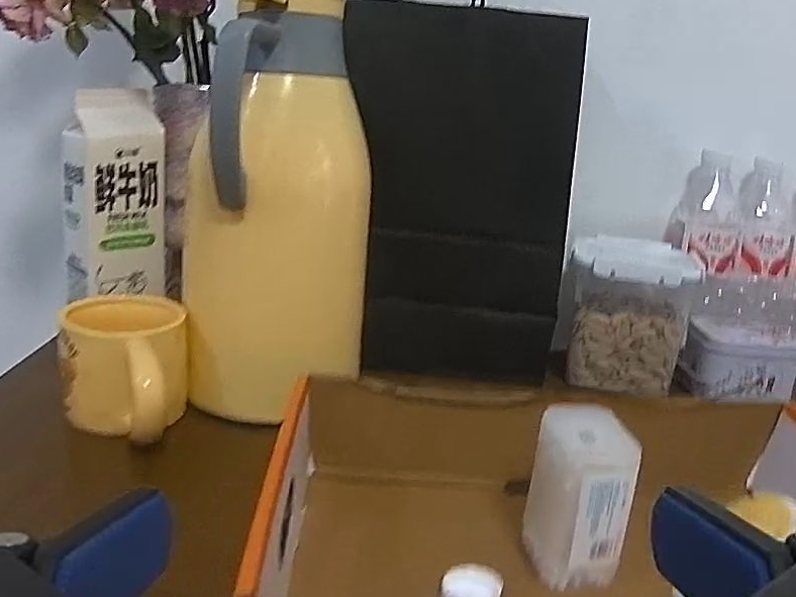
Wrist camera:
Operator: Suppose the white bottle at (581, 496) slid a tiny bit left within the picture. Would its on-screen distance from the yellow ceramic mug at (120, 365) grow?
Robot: no
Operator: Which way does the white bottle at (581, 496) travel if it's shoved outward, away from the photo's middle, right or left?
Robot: right
